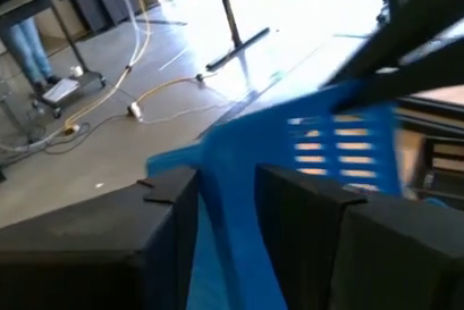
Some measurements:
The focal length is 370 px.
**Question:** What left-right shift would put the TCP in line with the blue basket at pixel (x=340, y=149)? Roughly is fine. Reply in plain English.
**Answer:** Looks like 2 in to the right.

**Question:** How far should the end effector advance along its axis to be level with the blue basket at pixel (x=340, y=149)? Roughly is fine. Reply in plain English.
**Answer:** Around 2 in to go.

